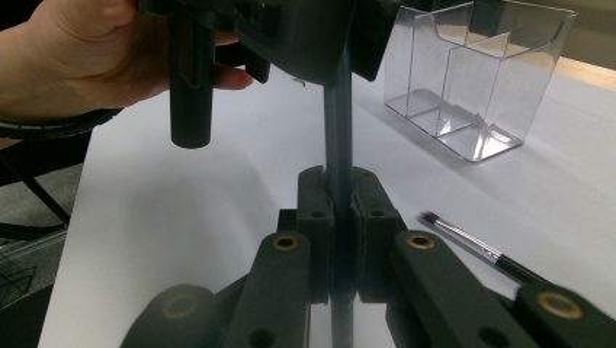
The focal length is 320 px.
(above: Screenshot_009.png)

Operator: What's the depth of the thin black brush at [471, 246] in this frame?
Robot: 18.9 centimeters
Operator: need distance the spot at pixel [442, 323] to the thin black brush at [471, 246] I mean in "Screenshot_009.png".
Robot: 16.1 centimeters
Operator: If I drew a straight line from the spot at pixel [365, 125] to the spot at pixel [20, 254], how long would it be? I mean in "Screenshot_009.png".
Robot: 139.0 centimeters
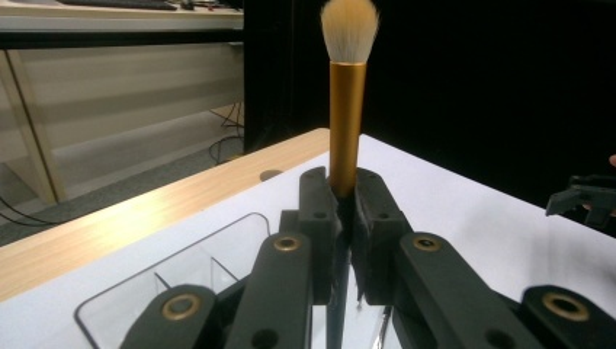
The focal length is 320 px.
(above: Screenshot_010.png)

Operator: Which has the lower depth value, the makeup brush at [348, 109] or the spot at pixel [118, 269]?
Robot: The makeup brush at [348, 109]
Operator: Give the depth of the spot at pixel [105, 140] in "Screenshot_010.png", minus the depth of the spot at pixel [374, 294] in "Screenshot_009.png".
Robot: 144.9 centimeters
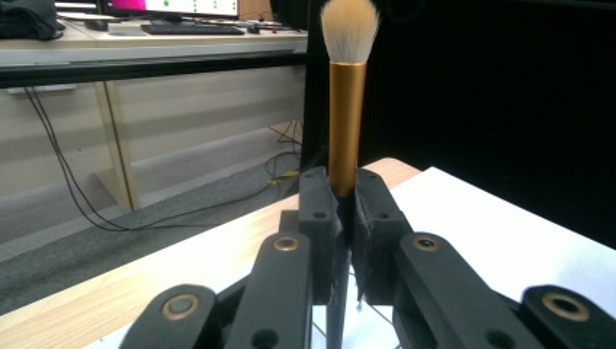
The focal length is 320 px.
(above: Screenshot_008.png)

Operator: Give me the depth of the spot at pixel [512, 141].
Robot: 107.4 centimeters
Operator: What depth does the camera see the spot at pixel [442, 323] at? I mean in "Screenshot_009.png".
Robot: 4.9 centimeters
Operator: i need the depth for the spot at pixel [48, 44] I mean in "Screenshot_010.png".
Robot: 76.0 centimeters
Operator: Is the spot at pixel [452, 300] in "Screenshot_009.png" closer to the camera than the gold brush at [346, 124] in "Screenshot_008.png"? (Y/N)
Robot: Y
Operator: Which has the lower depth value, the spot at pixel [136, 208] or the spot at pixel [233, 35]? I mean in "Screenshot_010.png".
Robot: The spot at pixel [136, 208]
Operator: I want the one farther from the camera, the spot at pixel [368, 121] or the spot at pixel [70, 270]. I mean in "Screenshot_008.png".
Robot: The spot at pixel [368, 121]
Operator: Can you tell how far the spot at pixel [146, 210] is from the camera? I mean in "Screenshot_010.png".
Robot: 40.9 centimeters
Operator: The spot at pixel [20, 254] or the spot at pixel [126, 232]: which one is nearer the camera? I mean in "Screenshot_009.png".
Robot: The spot at pixel [126, 232]
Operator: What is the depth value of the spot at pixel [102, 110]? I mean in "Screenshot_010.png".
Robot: 130.7 centimeters
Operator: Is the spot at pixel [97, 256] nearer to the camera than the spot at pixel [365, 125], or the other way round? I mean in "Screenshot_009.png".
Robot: The spot at pixel [97, 256]
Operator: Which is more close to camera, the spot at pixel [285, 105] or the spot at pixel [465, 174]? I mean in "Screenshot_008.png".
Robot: The spot at pixel [465, 174]
